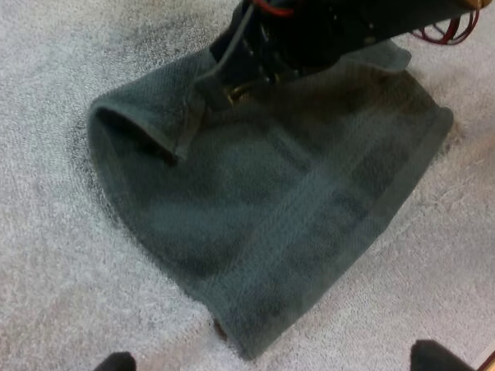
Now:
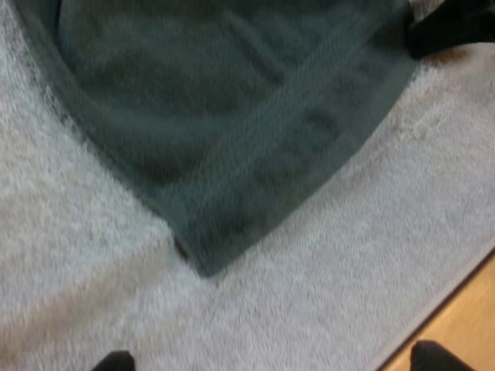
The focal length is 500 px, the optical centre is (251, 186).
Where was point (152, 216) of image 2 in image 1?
[194, 300]
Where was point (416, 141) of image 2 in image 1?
[441, 215]
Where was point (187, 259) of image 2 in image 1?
[226, 339]
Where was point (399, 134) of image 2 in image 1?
[424, 209]
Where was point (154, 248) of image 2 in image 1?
[196, 330]
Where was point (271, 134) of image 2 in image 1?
[301, 217]
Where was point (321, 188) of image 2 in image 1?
[350, 266]
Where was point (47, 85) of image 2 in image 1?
[102, 188]
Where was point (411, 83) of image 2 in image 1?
[434, 161]
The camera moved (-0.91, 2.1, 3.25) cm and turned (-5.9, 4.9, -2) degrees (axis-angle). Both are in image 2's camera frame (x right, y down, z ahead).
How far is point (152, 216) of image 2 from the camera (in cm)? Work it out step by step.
Match in image 1: (194, 300)
Lens distortion: small
With the camera's turn undone = (194, 300) rotated by (5.9, -4.9, 2) degrees = (148, 245)
Parallax in y = 245 − 216 = 29 px
Pixels from centre = 245 − 186 = 59 px
Depth = (focal length × move down − pixels from centre × move ahead) ÷ parallax = (500 × 2.1 − 59 × 3.25) ÷ 29 = (1050 − 191.75) ÷ 29 = 858.25 ÷ 29 = 29.6 cm
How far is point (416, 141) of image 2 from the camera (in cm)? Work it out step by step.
Match in image 1: (441, 215)
Lens distortion: small
With the camera's turn undone = (441, 215) rotated by (5.9, -4.9, 2) degrees = (393, 169)
Parallax in y = 169 − 141 = 28 px
Pixels from centre = 169 − 186 = -17 px
Depth = (focal length × move down − pixels from centre × move ahead) ÷ parallax = (500 × 2.1 − (-17) × 3.25) ÷ 28 = (1050 − (-55.25)) ÷ 28 = 1105.25 ÷ 28 = 39.5 cm
